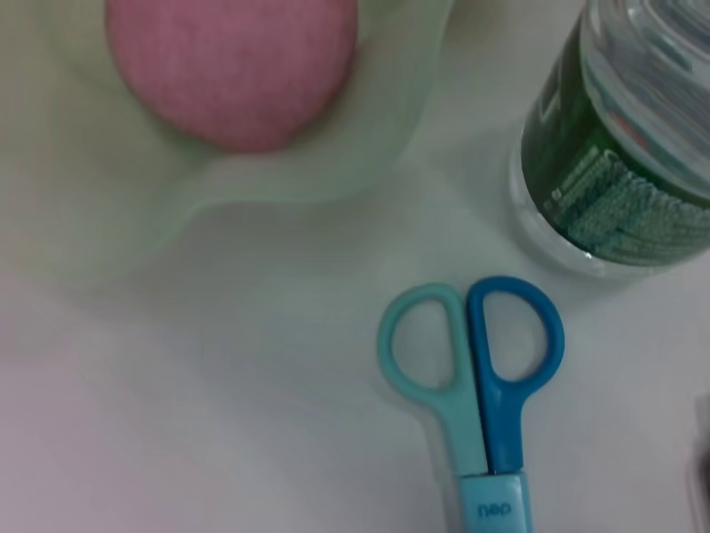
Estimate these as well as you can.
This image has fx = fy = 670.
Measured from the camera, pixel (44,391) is 8.0 inches away.
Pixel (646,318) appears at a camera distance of 7.8 inches.
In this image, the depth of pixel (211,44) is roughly 6.5 inches.
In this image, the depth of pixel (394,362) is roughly 7.8 inches.
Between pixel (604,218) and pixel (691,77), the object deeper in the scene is pixel (604,218).
